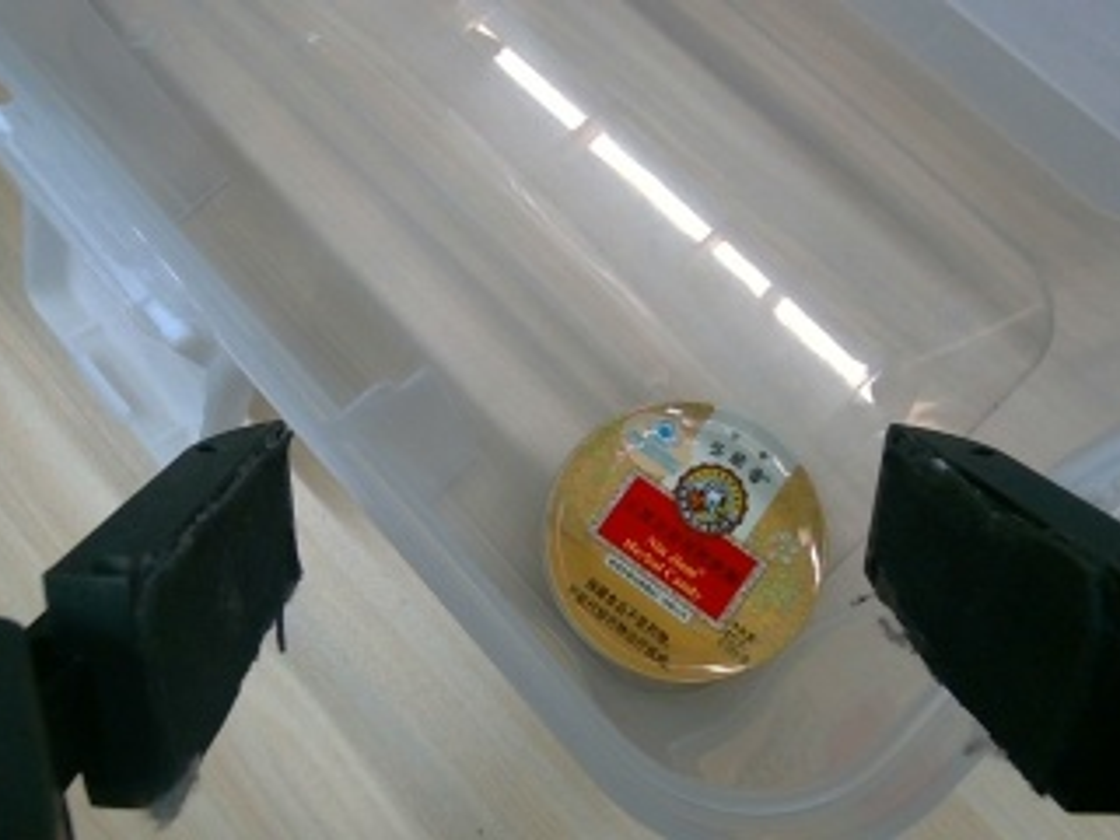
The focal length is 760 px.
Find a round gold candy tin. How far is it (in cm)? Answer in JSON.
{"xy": [684, 544], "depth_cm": 18.6}
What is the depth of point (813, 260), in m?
0.229
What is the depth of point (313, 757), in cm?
20.7
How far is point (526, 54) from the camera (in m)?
0.248
